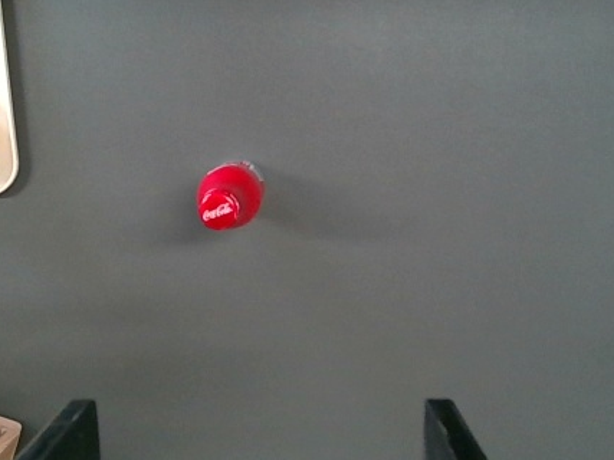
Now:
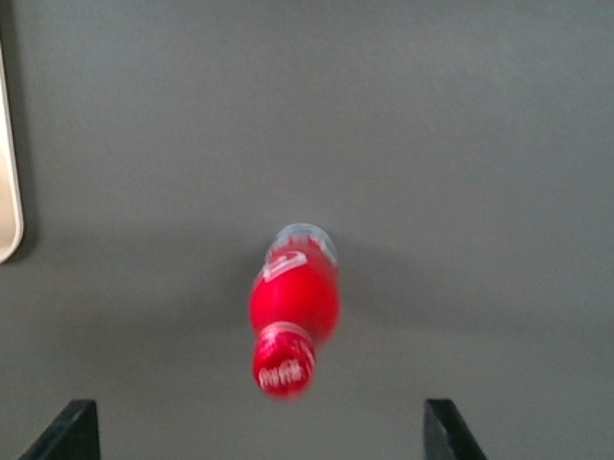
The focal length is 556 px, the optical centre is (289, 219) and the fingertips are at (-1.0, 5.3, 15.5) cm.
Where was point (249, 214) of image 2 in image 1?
[197, 153]
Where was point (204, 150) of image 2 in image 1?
[162, 103]
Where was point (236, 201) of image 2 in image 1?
[188, 143]
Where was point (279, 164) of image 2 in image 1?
[220, 114]
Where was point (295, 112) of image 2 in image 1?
[231, 74]
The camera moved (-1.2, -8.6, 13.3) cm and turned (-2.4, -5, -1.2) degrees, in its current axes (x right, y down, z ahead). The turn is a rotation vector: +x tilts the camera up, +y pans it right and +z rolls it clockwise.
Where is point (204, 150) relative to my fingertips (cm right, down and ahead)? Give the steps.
In image 1: (162, 103)
Lens distortion: small
Corrected for the turn = (162, 103) rotated by (2.4, 5, 1.2) degrees = (214, 78)
Disparity in y = 78 - 150 = -72 px
Pixels from centre = 78 - 219 = -141 px
Depth = (focal length · move down - pixels from centre · move ahead) / disparity = (556 · (-8.6) - (-141) · 13.3) / (-72) = (-4781.6 - (-1875.3)) / (-72) = -2906.3 / (-72) = 40.4 cm
Right of the camera = (x - centre x) · depth / focal length = (204 - 289) · 40.4 / 556 = -6.2 cm
Down from the camera = (y - centre y) · depth / focal length = (150 - 219) · 40.4 / 556 = -5.0 cm
Offset = (right, down, depth) - fingertips = (-6.2, -5.0, 40.4) - (-1.0, 5.3, 15.5) = (-5.2, -10.3, 24.9) cm
Between the fingers? no
